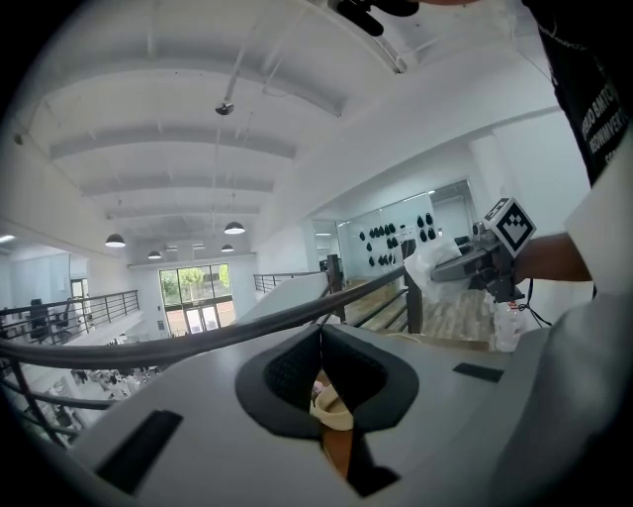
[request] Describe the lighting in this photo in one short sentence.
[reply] The interior is brightly lit, with daylight coming through the large window.
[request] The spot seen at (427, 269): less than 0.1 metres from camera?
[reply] No
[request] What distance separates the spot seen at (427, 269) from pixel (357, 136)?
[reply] Roughly 2.4 metres in a straight line.
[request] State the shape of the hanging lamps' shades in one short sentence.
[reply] The lamp shades are dome-shaped.
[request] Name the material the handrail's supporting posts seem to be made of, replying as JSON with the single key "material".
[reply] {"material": "metal"}
